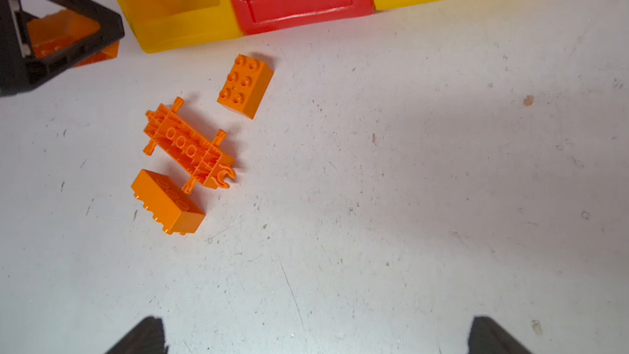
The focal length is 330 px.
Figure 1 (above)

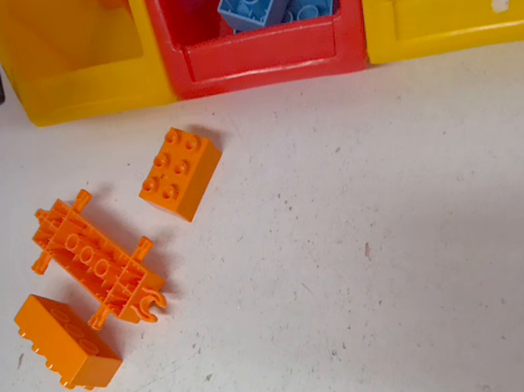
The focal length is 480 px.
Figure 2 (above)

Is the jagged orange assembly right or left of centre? Left.
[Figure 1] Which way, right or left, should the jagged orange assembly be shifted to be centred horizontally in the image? Right.
